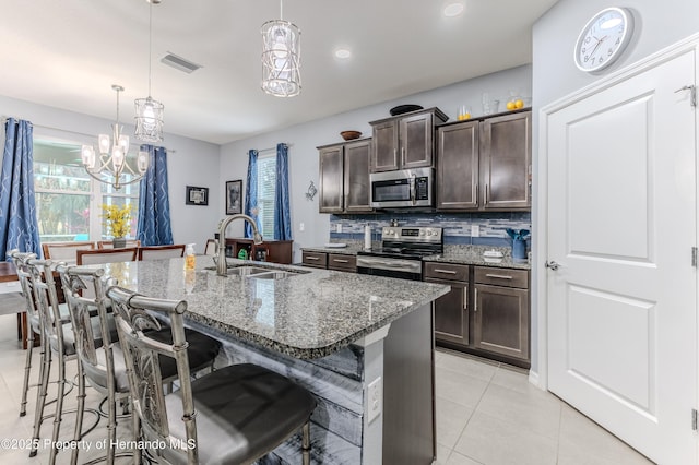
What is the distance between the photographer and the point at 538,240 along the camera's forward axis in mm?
2439

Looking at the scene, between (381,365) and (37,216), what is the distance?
18.1ft

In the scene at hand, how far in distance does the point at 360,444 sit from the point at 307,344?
1.73ft

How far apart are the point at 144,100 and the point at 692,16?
381 centimetres

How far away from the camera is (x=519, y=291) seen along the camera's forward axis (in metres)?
2.69

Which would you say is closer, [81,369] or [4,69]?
[81,369]

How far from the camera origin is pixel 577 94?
2105 mm

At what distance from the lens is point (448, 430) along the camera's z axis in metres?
1.91

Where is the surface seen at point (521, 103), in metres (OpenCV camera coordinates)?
(1.59, -1.19, 2.92)

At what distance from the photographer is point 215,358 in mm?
1563

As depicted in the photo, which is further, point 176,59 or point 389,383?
point 176,59

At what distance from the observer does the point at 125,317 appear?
928 millimetres

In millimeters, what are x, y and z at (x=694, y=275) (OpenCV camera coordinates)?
(1642, 206, 1507)

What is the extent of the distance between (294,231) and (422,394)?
409 centimetres

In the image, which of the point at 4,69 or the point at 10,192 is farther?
the point at 10,192

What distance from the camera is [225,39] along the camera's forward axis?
2768mm

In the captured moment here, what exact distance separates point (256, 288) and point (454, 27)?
8.48 feet

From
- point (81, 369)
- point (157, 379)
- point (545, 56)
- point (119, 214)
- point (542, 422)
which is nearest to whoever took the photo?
point (157, 379)

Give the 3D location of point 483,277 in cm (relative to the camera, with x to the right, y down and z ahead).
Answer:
(121, 41, 287)

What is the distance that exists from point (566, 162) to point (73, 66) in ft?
15.2

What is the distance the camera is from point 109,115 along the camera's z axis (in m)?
4.75

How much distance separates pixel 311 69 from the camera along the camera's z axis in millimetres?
3307

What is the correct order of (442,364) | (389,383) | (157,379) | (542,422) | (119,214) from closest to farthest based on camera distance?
(157,379) → (389,383) → (542,422) → (442,364) → (119,214)
